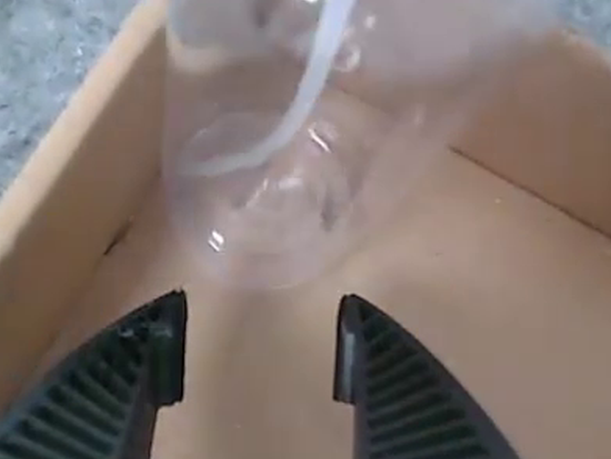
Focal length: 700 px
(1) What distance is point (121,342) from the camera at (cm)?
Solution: About 11.2cm
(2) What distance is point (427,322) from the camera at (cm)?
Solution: About 15.9cm
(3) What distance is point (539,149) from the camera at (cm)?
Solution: About 15.6cm
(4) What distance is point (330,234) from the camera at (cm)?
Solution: About 16.1cm
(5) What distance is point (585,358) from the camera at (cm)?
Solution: About 16.3cm
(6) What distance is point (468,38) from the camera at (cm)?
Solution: About 13.5cm
